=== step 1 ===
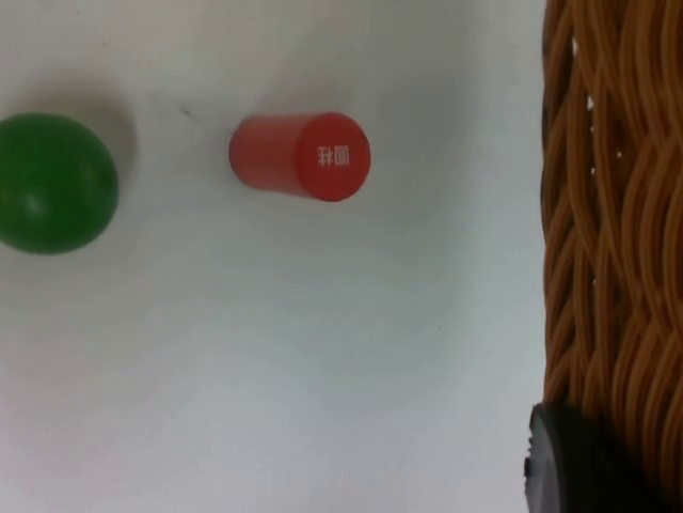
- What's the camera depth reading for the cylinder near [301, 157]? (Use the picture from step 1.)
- 21.4 cm
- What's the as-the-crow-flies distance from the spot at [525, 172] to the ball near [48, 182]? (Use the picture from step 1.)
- 23.5 cm
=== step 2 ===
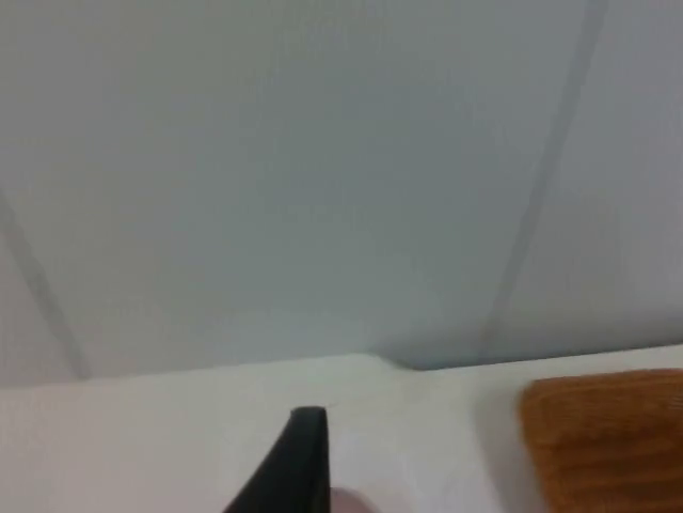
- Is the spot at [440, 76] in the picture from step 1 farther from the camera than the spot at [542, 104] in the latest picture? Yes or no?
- no
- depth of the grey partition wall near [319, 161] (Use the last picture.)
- 47.9 cm
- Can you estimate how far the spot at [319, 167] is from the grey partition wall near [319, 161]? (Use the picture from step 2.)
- 0.5 cm
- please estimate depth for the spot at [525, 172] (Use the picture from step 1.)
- 34.2 cm
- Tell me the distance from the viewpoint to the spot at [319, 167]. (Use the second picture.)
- 48.3 cm
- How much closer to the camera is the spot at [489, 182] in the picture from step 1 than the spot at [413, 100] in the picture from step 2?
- 12.2 cm
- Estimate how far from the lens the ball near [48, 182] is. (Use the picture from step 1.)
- 19.4 cm
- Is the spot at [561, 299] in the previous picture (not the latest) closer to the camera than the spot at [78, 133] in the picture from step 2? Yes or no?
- yes
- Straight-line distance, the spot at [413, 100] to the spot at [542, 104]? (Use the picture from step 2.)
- 9.6 cm
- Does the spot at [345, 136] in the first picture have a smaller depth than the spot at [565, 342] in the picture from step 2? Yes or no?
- yes
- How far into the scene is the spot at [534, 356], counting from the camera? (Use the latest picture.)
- 74.1 cm
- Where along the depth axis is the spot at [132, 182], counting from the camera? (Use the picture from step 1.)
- 24.6 cm
